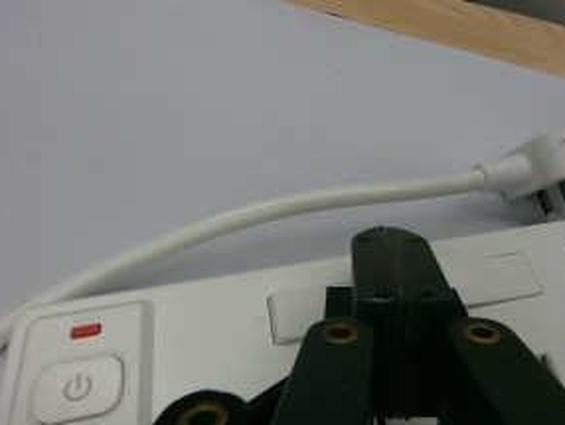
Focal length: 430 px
<question>Find the depth of the power button near (78,392). Measure in cm. Format: JSON</question>
<answer>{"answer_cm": 9.3}</answer>
<question>will need to grip the power button near (78,392), how wide is it
Measure in cm. Format: JSON</question>
<answer>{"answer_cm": 1.3}</answer>
